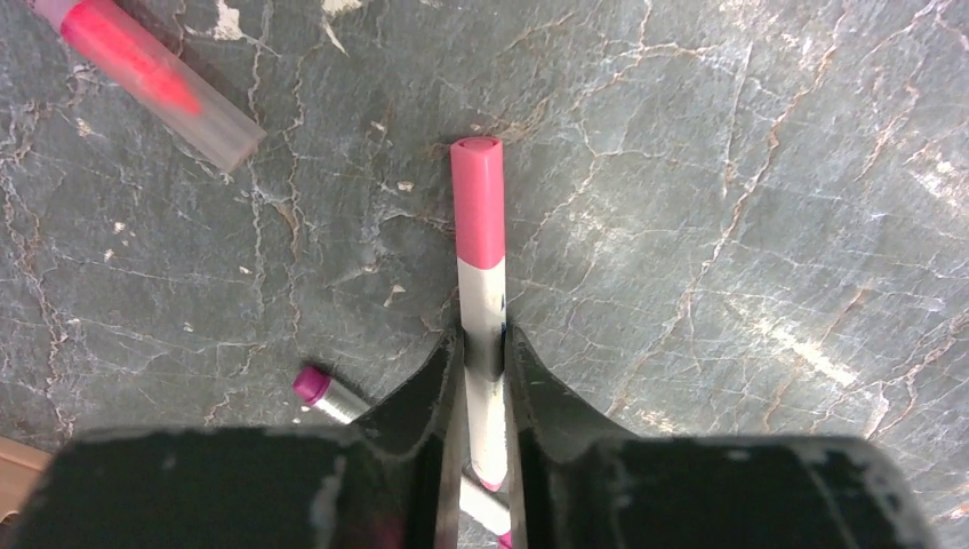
**If the pink marker near (x=475, y=162) were shoved straight away from the pink-capped marker near (x=325, y=394), which way would it slide in the camera's view, right or left?**
right

**If I drag the pink-capped marker near (x=325, y=394) straight away from the pink marker near (x=475, y=162), which way does it move in the image, right or left?**
left

**If the red marker near (x=105, y=34) were nudged toward the picture's centre line, which way would it travel, right or left?**
right

**If the true camera distance of the red marker near (x=105, y=34) were mistakenly recorded as the distance of the pink-capped marker near (x=325, y=394), would the recorded value for the pink-capped marker near (x=325, y=394) be too low or too high?**
too low

